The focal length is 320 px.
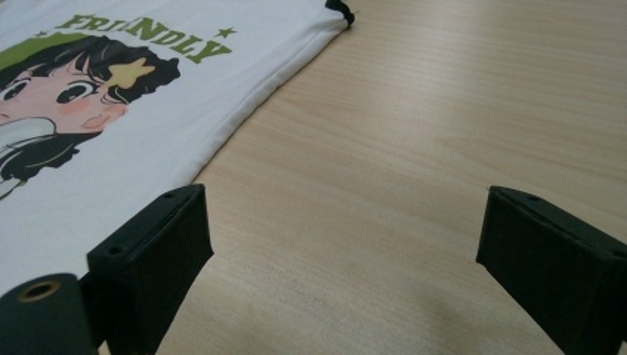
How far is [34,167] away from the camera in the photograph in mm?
169

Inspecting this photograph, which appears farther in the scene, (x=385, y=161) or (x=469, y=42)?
(x=469, y=42)

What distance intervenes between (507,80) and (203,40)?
0.727 ft

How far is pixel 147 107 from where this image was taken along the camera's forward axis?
19.8 centimetres

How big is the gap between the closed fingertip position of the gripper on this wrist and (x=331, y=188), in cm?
4.1

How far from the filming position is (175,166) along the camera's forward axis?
0.16 metres

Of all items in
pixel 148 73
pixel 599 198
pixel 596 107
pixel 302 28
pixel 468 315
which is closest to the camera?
pixel 468 315

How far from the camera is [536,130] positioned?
17.2 cm

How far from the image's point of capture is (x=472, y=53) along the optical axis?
0.23 m

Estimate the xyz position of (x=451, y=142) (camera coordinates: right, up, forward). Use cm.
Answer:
(7.3, 1.8, 16.9)

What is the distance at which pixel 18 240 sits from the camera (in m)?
0.14

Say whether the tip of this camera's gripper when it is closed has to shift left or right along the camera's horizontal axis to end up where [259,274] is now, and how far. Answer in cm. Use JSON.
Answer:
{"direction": "left", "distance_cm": 3.0}

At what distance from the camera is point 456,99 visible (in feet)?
0.63

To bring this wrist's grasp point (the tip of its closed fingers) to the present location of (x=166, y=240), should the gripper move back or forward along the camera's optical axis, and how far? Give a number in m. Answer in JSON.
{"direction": "back", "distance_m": 0.041}

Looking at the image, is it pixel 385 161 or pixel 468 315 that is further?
pixel 385 161

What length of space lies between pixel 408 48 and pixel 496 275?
0.625 feet

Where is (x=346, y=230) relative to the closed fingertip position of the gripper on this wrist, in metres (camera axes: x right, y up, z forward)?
(0.006, -0.016, 0.026)

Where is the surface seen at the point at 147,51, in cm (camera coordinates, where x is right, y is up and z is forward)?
(-12.8, 9.7, 24.6)

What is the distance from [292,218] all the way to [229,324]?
0.162ft

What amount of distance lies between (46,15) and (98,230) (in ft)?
0.94

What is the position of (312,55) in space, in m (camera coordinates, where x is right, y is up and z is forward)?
(0.000, 0.088, 0.231)

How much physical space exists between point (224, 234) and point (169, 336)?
43 mm

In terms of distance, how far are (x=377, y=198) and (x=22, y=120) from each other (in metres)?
0.22

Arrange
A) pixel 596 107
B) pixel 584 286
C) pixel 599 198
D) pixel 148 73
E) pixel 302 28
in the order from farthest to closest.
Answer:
pixel 302 28
pixel 148 73
pixel 596 107
pixel 599 198
pixel 584 286

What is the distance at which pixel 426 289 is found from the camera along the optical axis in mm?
121

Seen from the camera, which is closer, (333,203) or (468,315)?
(468,315)

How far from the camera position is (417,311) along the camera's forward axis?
11.6 cm
